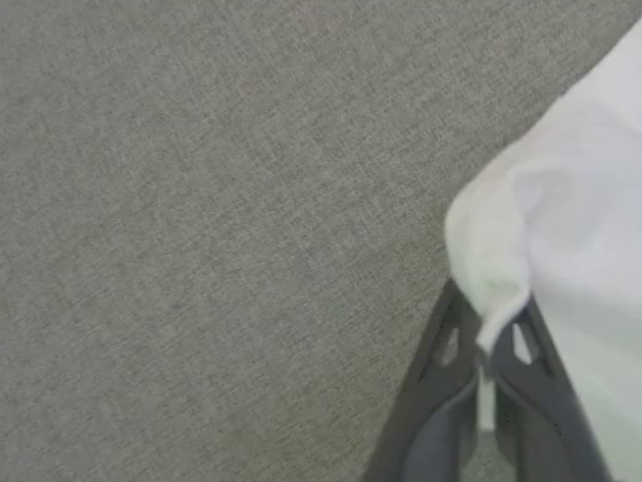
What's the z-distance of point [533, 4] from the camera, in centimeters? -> approximately 14.7 centimeters
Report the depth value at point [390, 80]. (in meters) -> approximately 0.161 meters
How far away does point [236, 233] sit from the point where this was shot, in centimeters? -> approximately 17.5 centimeters
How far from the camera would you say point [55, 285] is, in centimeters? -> approximately 19.9 centimeters
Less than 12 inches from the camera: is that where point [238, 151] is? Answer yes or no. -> yes
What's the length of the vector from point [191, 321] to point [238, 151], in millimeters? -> approximately 51 millimeters
